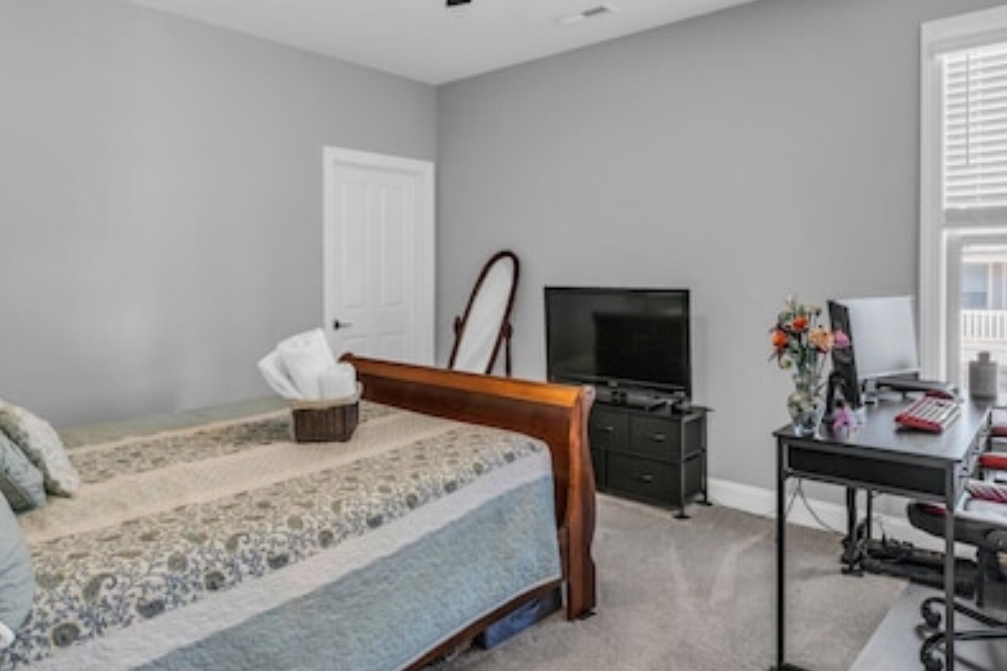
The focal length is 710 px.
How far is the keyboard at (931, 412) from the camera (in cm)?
238.7
